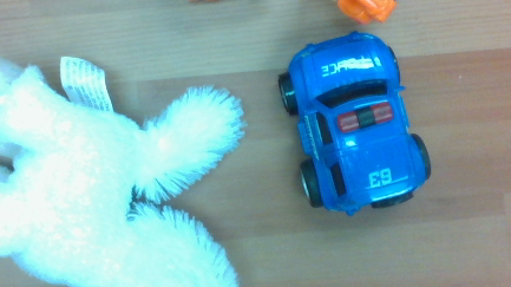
**Which way should a wrist camera swing, right or left, to re-center its view from the stuffed toy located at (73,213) to the blue car?**
right

**Calling sorted(objects, key=lambda o: o.y) on pixel coordinates with y pointing down, which is first, the blue car or the stuffed toy?**
the blue car

**Measured horizontally, which is nearer the left border of the photo: the stuffed toy or the blue car?**
the stuffed toy

